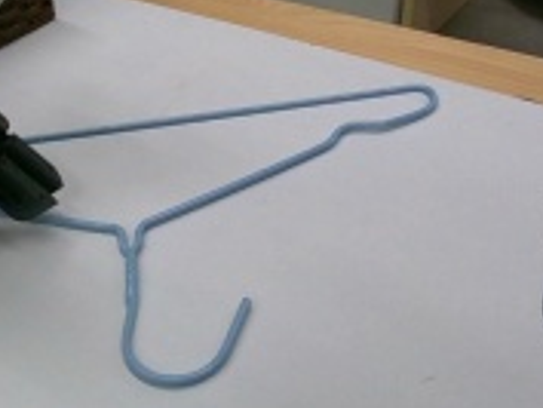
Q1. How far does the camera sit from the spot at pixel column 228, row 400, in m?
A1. Somewhere near 0.273 metres.

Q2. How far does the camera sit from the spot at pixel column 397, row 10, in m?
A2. Somewhere near 1.571 metres.

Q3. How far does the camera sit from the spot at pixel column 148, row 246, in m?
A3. Somewhere near 0.340 metres.

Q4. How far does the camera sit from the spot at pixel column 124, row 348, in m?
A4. Somewhere near 0.290 metres.

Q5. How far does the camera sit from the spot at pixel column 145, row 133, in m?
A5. Somewhere near 0.419 metres.

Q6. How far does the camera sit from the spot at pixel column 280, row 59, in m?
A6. Somewhere near 0.482 metres.

